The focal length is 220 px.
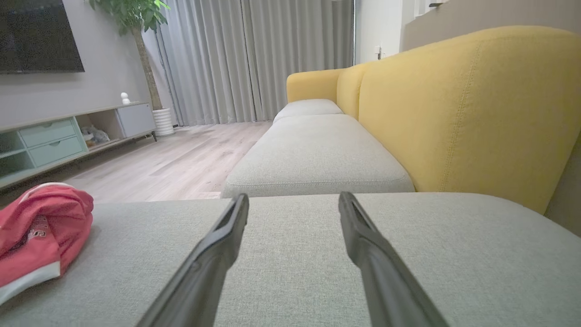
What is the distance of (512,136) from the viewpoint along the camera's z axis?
1.551ft

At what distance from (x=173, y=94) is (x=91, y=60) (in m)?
1.349

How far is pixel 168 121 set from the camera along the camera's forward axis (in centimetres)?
310.3

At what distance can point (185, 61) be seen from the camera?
342.4 centimetres

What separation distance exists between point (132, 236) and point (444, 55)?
78.2 cm

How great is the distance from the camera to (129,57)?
9.231 feet

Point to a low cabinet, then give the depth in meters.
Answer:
(46, 140), 1.634 meters

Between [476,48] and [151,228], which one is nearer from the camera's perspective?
[151,228]

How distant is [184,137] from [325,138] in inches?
102.65

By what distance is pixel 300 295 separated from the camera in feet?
0.783

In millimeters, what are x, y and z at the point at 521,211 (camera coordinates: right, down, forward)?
(404, 52, 377)

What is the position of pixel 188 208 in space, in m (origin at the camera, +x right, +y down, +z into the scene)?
(-0.201, 0.053, 0.440)

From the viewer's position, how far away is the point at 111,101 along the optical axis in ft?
8.371

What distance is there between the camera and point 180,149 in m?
2.420

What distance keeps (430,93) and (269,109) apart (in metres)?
3.271

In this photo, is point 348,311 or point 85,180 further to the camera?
point 85,180

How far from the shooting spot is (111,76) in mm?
2553

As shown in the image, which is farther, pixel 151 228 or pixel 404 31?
pixel 404 31
